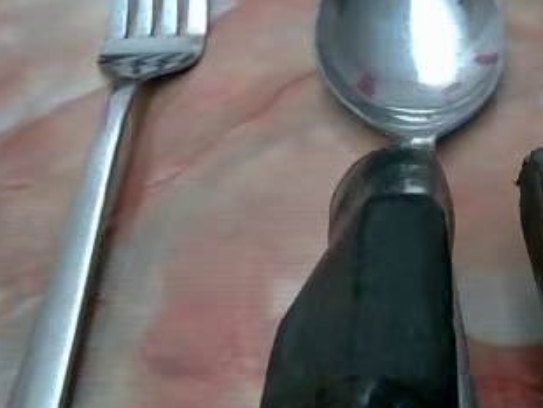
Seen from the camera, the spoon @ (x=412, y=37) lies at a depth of 15 centimeters.
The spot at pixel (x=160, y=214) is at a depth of 14 centimeters.
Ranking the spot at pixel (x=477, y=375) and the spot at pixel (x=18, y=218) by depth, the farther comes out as the spot at pixel (x=18, y=218).
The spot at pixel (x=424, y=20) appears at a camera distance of 15 centimeters.
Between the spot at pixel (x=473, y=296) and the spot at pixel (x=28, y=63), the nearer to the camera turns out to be the spot at pixel (x=473, y=296).
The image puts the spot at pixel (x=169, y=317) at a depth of 12 centimeters.
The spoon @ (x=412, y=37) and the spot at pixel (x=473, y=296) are 7 centimeters apart.
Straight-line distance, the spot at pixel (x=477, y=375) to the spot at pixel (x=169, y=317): 5 centimeters.
